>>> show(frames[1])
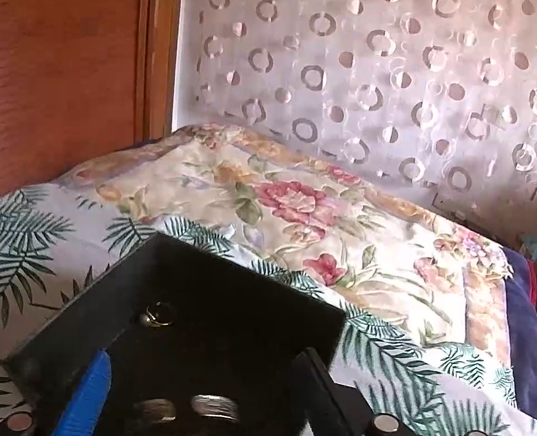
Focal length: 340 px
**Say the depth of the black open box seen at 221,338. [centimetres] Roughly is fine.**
In camera coordinates, the black open box seen at 221,338 has a depth of 20 centimetres.

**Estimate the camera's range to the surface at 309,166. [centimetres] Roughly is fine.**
Judging by eye, the surface at 309,166 is 127 centimetres from the camera.

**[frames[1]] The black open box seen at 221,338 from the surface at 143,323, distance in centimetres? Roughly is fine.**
The real-world distance between the black open box seen at 221,338 and the surface at 143,323 is approximately 5 centimetres.

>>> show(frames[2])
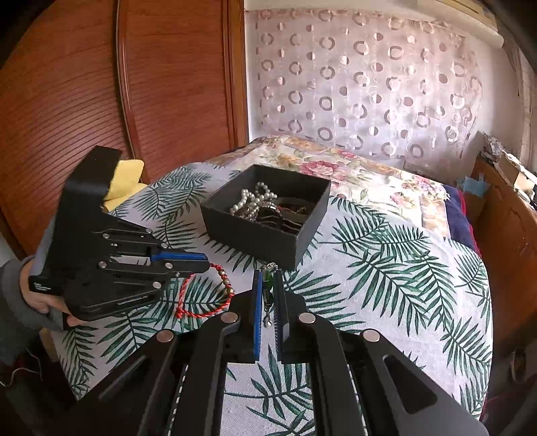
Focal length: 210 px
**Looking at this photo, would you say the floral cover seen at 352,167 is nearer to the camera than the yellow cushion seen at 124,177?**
No

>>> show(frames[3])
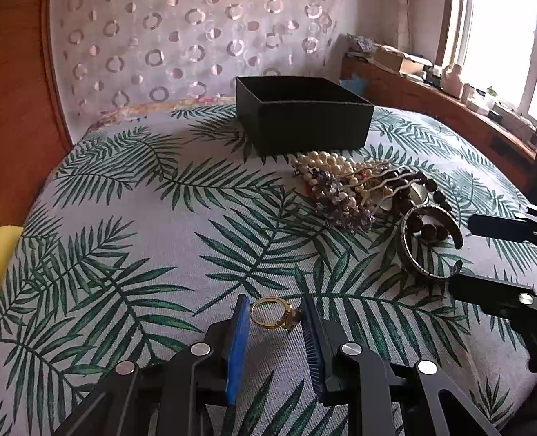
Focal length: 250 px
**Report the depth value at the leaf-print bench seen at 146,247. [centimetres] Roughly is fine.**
The depth of the leaf-print bench seen at 146,247 is 16 centimetres.

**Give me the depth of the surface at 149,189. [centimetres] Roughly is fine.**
The surface at 149,189 appears at a camera distance of 21 centimetres.

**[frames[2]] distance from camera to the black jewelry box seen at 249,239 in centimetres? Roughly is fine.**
The estimated depth of the black jewelry box seen at 249,239 from the camera is 23 centimetres.

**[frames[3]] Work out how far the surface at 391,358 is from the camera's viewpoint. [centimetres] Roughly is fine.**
The surface at 391,358 is at a depth of 11 centimetres.

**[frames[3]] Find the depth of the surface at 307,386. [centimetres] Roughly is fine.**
The distance from the camera to the surface at 307,386 comes out to 10 centimetres.

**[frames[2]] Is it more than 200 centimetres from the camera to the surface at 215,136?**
No

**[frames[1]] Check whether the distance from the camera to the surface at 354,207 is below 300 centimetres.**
Yes

